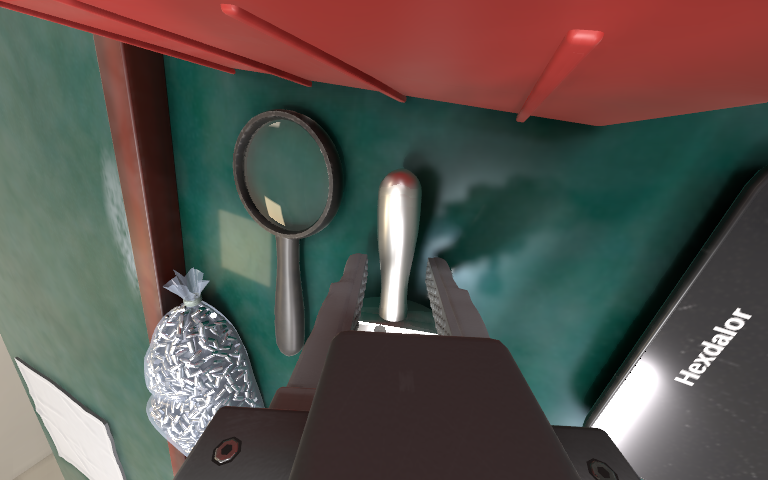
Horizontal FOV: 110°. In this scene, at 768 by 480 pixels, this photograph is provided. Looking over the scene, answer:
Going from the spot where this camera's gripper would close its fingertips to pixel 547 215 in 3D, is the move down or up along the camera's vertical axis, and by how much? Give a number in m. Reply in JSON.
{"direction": "up", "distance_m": 0.030}

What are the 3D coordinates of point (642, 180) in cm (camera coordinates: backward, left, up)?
(-12.2, -11.6, 2.7)

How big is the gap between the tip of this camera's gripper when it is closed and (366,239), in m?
0.031

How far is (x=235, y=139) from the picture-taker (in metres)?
0.200

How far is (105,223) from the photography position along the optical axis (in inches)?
11.87

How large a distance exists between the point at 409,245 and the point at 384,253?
14 mm

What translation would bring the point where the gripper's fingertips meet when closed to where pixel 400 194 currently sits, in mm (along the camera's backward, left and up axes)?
(41, 0, 38)

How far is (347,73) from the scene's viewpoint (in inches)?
3.47

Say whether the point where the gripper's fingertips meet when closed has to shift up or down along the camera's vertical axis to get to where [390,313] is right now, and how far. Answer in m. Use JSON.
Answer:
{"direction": "down", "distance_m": 0.026}

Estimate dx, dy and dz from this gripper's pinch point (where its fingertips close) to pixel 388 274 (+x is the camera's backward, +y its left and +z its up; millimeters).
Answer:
(19, 5, -2)

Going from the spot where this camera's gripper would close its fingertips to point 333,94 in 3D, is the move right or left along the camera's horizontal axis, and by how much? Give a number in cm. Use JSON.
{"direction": "left", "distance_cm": 3.8}

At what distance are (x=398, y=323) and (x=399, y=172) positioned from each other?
87 millimetres

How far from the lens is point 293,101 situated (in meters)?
0.174

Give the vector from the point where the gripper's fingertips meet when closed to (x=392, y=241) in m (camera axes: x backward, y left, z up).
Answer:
(0.030, 0.004, 0.016)

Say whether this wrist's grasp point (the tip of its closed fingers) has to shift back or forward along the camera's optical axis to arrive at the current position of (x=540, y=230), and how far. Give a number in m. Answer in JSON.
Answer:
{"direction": "back", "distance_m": 0.024}

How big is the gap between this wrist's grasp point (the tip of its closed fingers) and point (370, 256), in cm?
2.7

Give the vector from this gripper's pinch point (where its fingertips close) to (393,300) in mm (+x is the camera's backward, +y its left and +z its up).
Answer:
(12, 2, -17)

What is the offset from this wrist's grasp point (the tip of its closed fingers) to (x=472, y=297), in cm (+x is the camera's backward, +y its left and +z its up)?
(-0.1, -4.7, -1.8)

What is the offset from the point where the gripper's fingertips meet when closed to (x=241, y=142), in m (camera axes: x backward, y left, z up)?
(-0.016, 0.104, 0.083)

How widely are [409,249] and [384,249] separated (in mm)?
13
